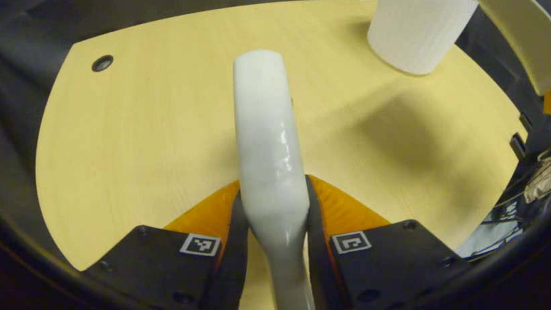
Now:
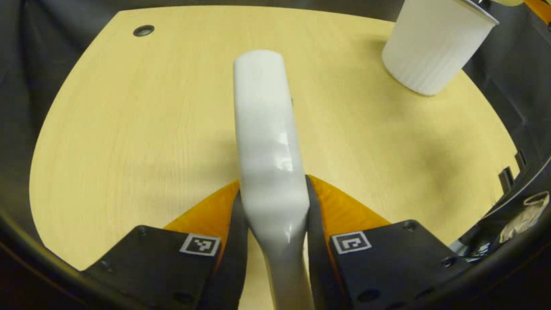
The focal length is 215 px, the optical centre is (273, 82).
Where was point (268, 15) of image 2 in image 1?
[234, 18]
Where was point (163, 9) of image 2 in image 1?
[119, 31]
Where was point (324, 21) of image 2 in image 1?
[298, 14]
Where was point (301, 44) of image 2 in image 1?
[280, 46]
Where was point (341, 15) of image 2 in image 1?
[314, 4]
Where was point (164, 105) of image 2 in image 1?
[144, 154]
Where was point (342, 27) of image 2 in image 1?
[319, 18]
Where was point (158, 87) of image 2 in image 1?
[131, 132]
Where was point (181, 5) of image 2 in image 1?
[136, 24]
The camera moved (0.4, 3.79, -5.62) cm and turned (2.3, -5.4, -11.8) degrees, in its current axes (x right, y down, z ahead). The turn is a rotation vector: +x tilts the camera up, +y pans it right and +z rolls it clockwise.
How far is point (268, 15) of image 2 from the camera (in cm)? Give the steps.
Match in image 1: (234, 18)
Lens distortion: too large to triangulate
Estimated depth ≈ 49.9 cm
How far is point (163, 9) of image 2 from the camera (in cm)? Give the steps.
Match in image 1: (119, 31)
Lens distortion: too large to triangulate
Estimated depth ≈ 48.3 cm
